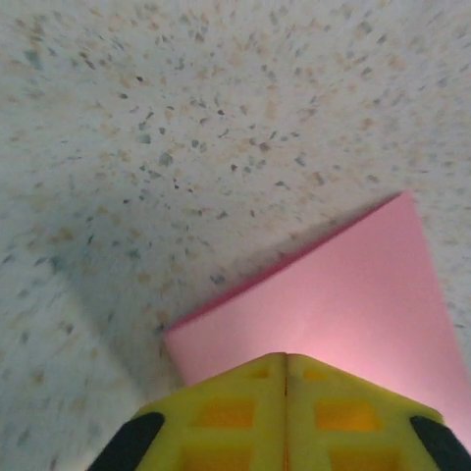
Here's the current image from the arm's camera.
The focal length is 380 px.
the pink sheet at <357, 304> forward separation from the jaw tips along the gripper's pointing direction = 3.9 cm
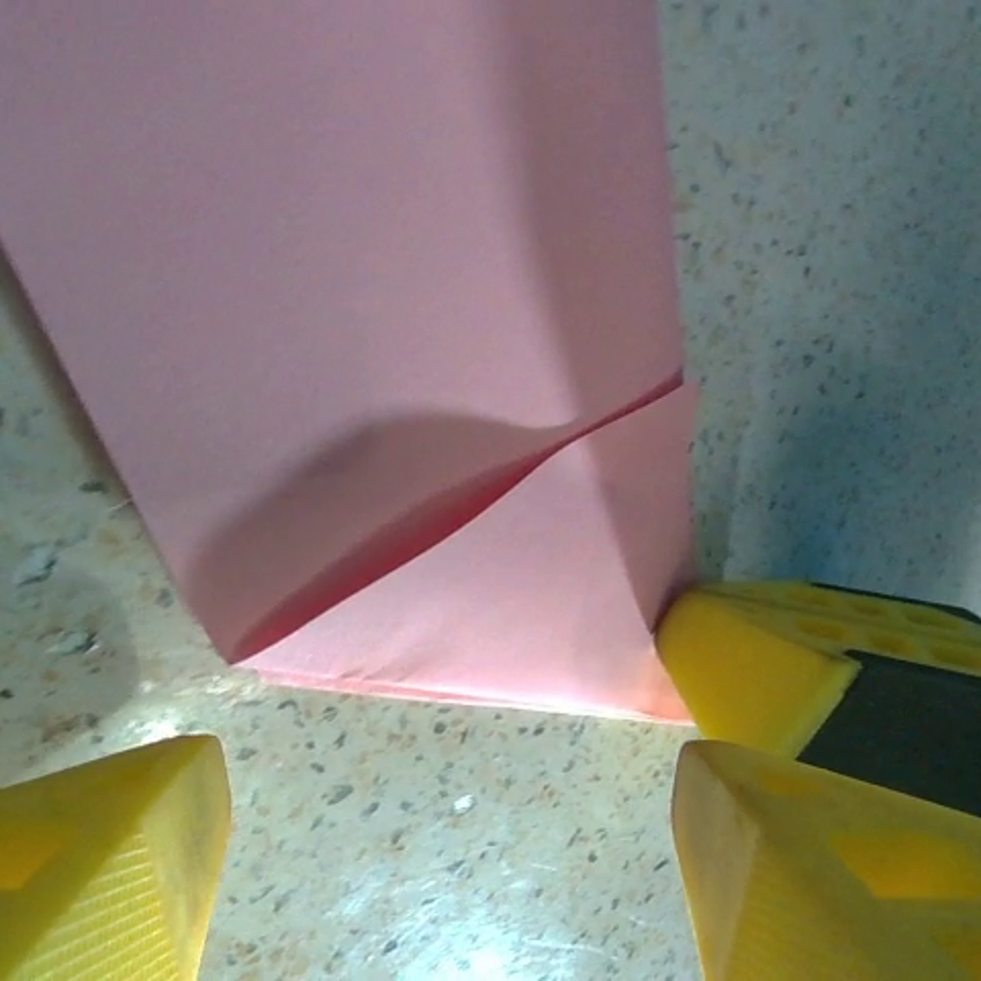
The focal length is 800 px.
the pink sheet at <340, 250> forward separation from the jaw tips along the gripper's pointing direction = 3.8 cm
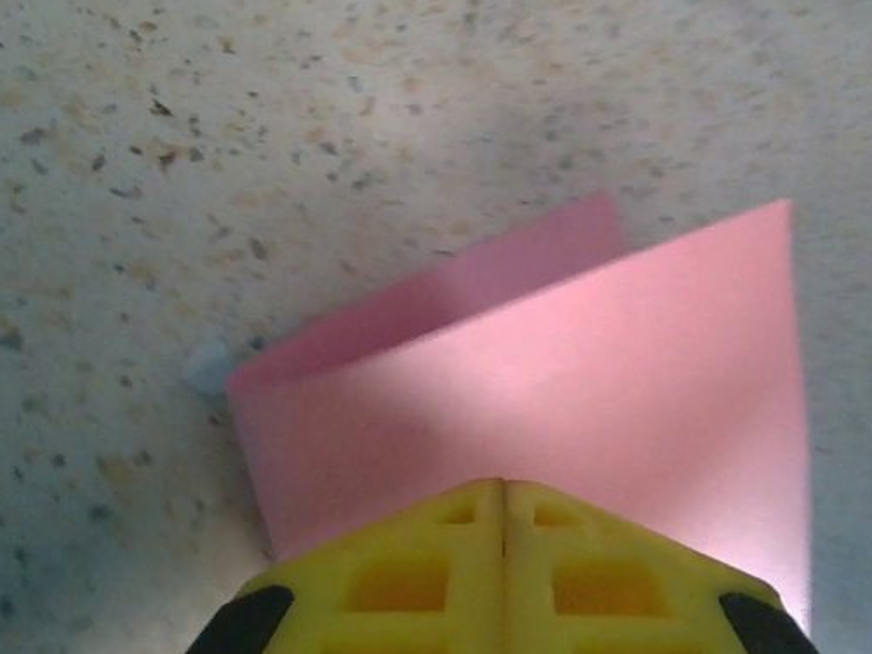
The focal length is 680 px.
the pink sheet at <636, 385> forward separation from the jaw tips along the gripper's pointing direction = 2.1 cm
